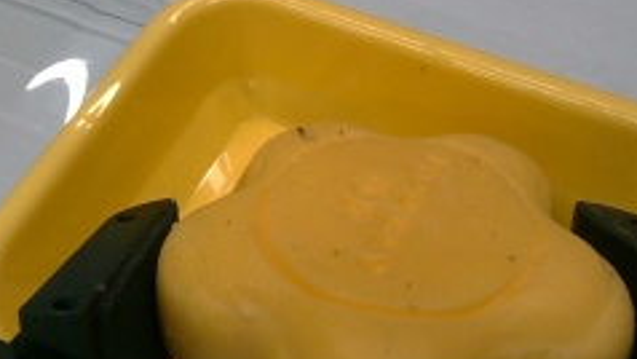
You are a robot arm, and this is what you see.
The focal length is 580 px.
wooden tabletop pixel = not in this picture
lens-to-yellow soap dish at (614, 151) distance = 10.7 centimetres
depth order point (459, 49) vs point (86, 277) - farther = point (459, 49)
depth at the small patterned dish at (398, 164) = can't see any small patterned dish
